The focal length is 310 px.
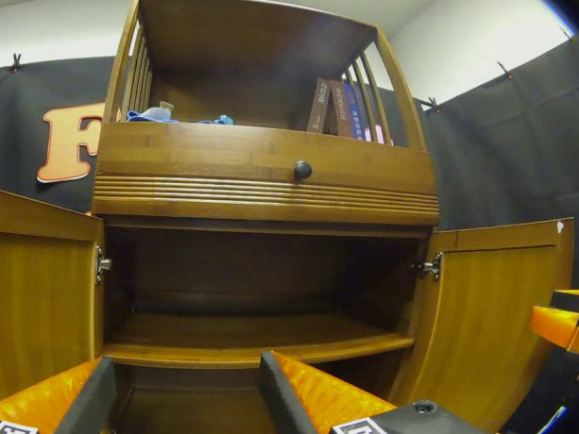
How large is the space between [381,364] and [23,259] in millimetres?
659

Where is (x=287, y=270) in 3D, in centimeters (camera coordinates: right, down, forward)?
(-0.1, 15.2, 75.9)

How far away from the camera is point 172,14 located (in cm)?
53.6

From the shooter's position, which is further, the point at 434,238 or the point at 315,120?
the point at 315,120

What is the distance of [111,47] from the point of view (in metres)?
0.894

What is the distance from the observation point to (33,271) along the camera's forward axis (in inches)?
7.24

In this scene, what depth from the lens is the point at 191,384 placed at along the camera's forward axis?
0.666 meters

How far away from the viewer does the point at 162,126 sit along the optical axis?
37.2 cm

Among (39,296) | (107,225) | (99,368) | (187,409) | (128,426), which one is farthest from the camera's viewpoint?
(187,409)

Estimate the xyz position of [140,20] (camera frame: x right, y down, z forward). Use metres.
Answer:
(-0.296, -0.542, 0.510)

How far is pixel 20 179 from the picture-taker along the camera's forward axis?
0.659 m

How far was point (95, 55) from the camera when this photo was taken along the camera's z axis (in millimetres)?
860

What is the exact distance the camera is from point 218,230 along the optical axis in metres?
0.378

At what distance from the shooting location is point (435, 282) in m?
0.459

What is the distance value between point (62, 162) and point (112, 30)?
102.6 centimetres

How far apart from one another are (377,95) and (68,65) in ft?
3.586

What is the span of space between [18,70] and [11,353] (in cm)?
129.4

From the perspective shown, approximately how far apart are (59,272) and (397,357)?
588 mm

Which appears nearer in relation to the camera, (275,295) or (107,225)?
(107,225)

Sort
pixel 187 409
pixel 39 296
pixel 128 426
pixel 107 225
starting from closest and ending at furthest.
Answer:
1. pixel 39 296
2. pixel 107 225
3. pixel 128 426
4. pixel 187 409

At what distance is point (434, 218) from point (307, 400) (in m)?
0.465

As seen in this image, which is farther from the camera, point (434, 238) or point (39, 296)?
point (434, 238)

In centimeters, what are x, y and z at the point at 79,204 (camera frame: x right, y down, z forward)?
(-59.2, -4.6, 71.1)
